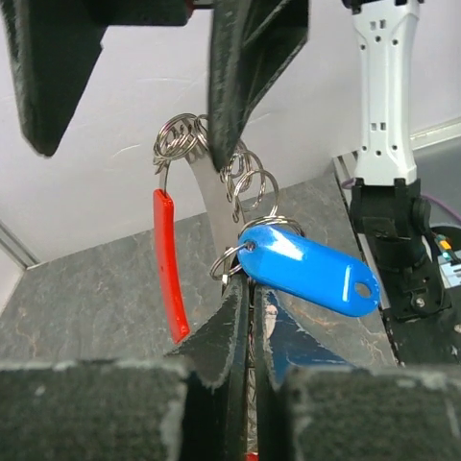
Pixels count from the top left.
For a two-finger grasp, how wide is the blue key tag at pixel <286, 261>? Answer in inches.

0.7in

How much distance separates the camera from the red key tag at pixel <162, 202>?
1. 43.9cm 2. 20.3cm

2

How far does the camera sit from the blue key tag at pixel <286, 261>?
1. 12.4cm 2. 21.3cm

1

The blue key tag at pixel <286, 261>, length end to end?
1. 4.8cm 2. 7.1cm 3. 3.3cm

1

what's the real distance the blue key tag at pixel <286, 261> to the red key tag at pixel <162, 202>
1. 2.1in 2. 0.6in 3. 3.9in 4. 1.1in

3

